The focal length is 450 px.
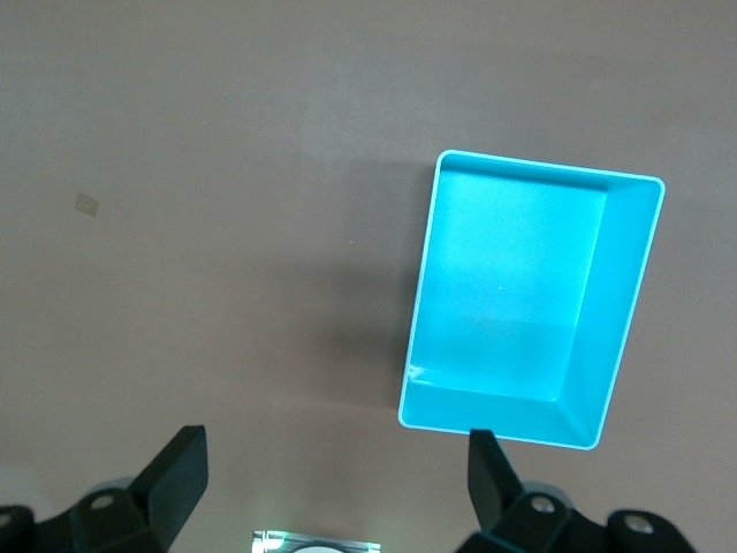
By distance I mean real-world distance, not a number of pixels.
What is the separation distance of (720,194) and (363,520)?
2.191 ft

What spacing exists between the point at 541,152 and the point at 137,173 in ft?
1.69

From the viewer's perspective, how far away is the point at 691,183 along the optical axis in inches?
21.94

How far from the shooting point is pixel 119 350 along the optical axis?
2.054 ft

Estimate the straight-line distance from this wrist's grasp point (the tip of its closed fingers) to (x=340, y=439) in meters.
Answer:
0.51

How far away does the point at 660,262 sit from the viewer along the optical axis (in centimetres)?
57.9

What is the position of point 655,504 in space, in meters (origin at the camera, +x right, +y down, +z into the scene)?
(0.423, 0.336, 0.656)

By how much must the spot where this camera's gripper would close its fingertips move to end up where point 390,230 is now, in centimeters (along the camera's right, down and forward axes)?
(3.6, -12.1, 41.6)

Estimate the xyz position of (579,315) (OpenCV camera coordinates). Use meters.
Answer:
(0.280, 0.050, 0.597)

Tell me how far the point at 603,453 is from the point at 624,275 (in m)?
0.29

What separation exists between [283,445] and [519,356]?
0.36m

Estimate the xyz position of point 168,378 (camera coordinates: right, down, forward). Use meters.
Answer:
(-0.290, 0.143, 0.633)

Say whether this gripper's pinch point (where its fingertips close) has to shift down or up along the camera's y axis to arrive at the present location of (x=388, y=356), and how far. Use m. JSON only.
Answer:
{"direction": "down", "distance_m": 0.048}

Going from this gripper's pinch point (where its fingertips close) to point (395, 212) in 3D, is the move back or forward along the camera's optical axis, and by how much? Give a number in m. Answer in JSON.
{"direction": "forward", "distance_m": 0.411}

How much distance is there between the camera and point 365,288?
23.51 inches

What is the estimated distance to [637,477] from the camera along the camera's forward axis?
0.65 meters

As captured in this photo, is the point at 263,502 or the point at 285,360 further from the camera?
the point at 263,502

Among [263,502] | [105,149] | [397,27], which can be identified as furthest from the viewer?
[263,502]

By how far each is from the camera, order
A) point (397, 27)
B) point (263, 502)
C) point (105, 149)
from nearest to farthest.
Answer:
point (397, 27) < point (105, 149) < point (263, 502)

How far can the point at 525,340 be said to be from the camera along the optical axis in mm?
606

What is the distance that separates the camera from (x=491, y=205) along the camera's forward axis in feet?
1.87

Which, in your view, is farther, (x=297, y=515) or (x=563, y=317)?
(x=297, y=515)

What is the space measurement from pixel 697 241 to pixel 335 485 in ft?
1.98

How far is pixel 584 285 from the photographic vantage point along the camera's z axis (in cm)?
58.9

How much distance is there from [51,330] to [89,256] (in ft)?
0.41

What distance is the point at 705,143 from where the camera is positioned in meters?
0.55
